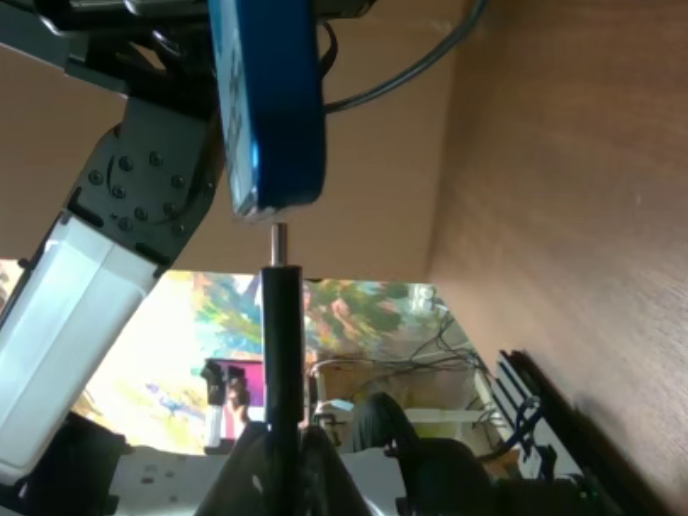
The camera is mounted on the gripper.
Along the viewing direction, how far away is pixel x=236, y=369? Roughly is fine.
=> Approximately 2.38 m.
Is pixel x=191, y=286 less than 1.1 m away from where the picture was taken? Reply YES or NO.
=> NO
